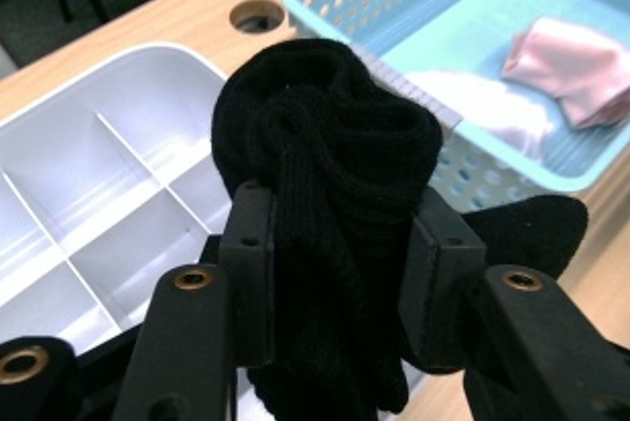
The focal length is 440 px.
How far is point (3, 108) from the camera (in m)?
0.346
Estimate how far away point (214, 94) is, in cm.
27.0
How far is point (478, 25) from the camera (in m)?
0.379
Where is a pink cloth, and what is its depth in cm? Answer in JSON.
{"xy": [586, 66], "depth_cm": 30.4}
